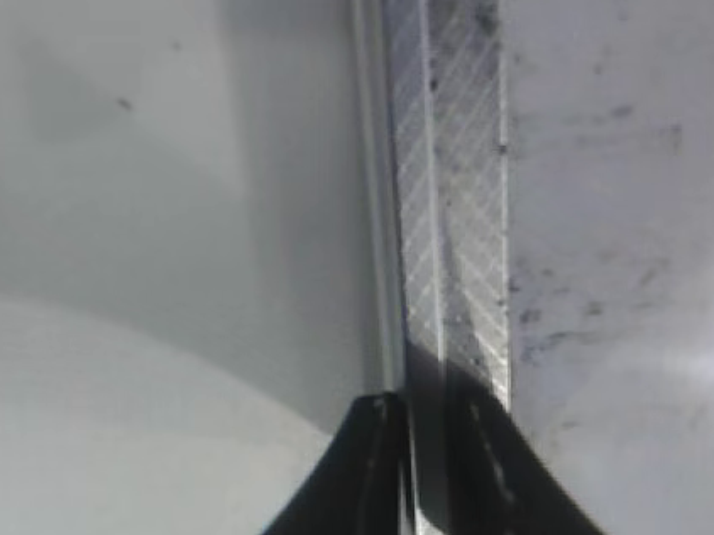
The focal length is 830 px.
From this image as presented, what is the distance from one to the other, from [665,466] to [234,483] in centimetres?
6.9

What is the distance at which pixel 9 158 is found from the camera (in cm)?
10.4

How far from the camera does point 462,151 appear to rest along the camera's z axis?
0.10 meters

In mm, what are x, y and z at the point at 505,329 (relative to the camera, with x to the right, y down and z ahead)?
(21, 9, 117)

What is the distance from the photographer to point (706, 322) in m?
0.12

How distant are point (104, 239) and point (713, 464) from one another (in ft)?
0.34

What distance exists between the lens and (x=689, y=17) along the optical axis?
106 millimetres

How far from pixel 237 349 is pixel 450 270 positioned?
33 mm

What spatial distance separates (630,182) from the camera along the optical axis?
4.45 inches

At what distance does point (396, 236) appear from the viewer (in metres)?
0.11

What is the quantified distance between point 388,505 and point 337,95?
0.169 ft

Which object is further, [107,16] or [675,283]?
[675,283]

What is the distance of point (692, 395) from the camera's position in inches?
5.14

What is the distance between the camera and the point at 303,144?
111 millimetres

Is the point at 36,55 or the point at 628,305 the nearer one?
the point at 36,55

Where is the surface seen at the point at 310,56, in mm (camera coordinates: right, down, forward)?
(-6, -27, 106)

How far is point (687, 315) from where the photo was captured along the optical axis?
4.88 inches

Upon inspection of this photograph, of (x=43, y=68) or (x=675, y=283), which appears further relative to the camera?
(x=675, y=283)

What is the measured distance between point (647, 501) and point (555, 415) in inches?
1.05

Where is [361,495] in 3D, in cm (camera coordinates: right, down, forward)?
(0.1, 2.4, 9.0)

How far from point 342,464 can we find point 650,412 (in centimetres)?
5.9
